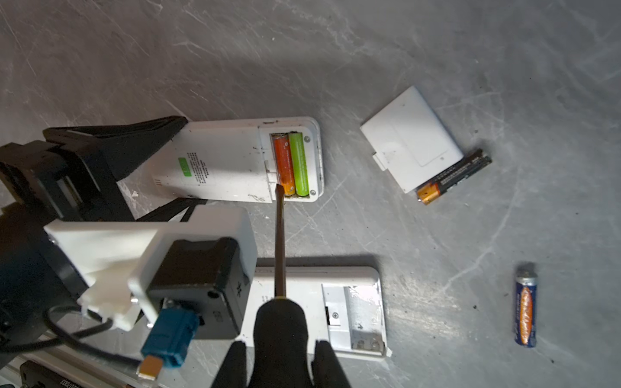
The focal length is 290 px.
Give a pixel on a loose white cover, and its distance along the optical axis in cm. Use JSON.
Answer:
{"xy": [410, 140], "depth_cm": 18.7}

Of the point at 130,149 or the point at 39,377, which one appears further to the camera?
the point at 39,377

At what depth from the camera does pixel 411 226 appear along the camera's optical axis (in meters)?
0.203

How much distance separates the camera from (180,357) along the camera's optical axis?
0.093m

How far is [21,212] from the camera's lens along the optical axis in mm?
126

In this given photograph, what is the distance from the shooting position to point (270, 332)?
85mm

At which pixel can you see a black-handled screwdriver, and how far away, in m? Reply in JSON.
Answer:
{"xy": [279, 247], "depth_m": 0.137}

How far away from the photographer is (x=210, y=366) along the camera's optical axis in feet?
0.909

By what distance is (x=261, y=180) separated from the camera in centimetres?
20.5

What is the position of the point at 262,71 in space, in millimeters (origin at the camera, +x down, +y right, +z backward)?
(-83, -35, -206)

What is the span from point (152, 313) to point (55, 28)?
29.6cm

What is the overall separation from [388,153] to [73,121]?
295 millimetres

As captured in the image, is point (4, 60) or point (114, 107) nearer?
point (114, 107)

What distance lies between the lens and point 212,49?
0.213 m

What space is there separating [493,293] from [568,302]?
3.7cm

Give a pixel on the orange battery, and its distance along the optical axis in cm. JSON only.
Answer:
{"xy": [281, 158], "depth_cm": 19.3}

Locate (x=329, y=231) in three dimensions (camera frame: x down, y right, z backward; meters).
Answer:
(0.026, 0.013, -0.219)

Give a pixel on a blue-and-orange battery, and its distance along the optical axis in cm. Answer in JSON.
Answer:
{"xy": [526, 304], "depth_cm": 18.6}

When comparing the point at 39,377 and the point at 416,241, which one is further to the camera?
the point at 39,377

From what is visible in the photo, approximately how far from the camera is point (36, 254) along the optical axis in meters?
0.122

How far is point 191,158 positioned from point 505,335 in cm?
24.1

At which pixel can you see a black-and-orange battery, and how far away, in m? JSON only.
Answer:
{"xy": [454, 177], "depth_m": 0.182}
